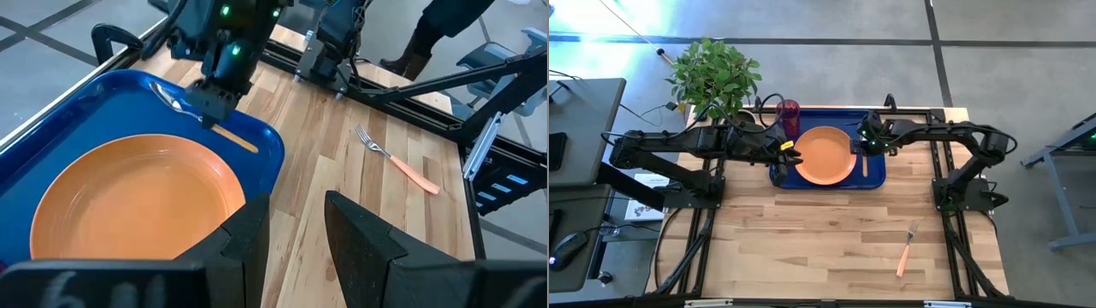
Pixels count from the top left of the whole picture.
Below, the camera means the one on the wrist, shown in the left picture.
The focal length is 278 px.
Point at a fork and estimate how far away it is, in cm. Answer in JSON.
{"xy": [400, 163], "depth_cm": 57.0}
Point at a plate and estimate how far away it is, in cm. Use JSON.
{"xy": [136, 197], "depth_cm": 39.1}
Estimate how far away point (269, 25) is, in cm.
32.0
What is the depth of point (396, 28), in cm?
264.3
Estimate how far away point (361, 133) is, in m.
0.600
